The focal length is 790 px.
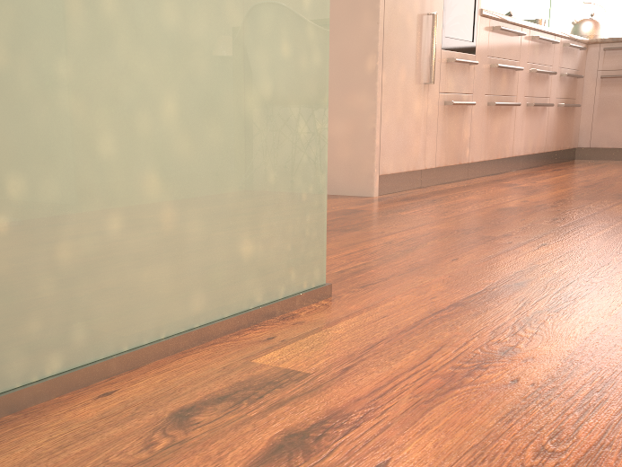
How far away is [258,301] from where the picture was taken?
1395 mm

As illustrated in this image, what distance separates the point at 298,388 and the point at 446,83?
3393 millimetres

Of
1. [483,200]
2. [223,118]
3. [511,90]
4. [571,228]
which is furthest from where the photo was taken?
[511,90]

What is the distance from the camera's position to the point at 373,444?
0.86 meters

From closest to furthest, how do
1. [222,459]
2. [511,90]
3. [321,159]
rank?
[222,459]
[321,159]
[511,90]

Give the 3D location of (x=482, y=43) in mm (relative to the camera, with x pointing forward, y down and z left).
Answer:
(4594, -1021, -928)

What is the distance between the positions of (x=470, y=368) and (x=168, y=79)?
1.96ft

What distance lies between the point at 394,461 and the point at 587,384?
1.26 feet

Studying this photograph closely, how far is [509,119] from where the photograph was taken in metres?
5.12

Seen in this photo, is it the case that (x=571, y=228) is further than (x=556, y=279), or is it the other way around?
(x=571, y=228)

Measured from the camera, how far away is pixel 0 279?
924 mm

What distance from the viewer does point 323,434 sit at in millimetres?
888

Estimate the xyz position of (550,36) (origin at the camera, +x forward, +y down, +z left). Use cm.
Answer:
(565, -129, -159)

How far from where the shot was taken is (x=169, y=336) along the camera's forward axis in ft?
3.93

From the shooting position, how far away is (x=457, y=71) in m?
4.33

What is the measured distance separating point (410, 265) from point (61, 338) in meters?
1.11

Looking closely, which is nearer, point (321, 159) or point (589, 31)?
point (321, 159)

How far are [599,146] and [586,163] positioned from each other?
562 mm

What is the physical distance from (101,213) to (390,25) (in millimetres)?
2785

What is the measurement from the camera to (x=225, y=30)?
127 cm

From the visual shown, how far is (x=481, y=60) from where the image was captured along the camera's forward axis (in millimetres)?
4608

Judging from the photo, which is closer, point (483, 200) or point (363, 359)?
point (363, 359)

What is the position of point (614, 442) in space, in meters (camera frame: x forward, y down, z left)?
(0.88, 0.23, -0.33)
